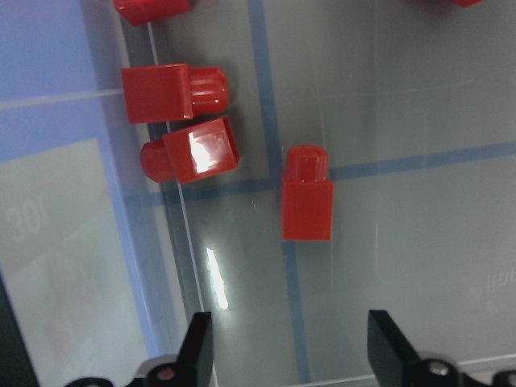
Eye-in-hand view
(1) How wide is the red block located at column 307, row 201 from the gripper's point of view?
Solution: about 31 mm
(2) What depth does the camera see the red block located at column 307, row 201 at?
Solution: about 228 mm
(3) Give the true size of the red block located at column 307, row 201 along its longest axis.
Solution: about 59 mm
